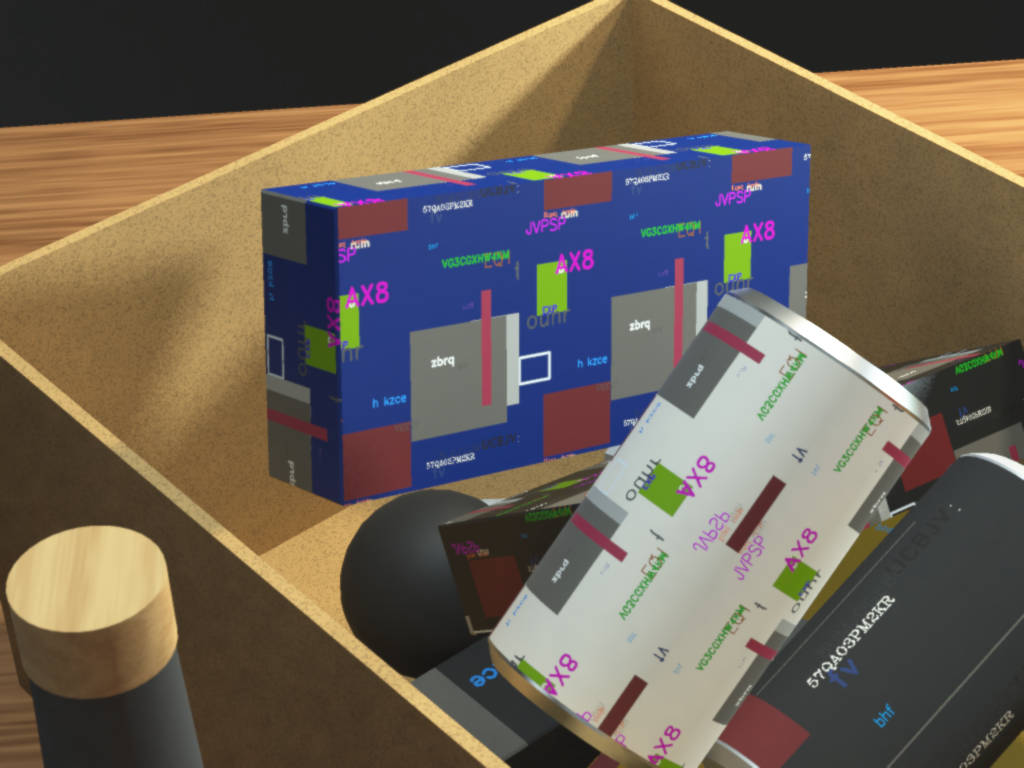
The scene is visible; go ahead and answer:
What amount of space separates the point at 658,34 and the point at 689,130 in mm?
38

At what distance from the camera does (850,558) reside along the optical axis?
2.660 feet

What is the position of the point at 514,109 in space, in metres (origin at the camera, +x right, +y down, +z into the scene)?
(0.001, -0.102, 0.893)

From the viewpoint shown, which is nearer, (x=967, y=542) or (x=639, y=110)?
(x=967, y=542)

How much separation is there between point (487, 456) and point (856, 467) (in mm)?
128

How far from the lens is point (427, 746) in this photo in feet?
2.006

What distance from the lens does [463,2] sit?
120.42 inches

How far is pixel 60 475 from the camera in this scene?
738mm

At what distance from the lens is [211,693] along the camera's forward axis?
2.349 ft

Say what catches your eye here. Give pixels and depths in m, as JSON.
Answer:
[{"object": "box", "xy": [508, 302], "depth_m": 0.701}]

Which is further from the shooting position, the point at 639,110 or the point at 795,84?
the point at 639,110

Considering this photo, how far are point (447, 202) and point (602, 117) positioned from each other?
0.846 feet

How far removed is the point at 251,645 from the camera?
675mm

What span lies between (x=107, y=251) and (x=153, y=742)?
35.6 cm

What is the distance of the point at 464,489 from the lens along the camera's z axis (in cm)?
93.7

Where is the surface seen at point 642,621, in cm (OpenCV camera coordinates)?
(3.3, 6.1, 61.8)

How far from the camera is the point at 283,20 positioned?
3040 mm

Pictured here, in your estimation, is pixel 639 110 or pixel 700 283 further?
pixel 639 110
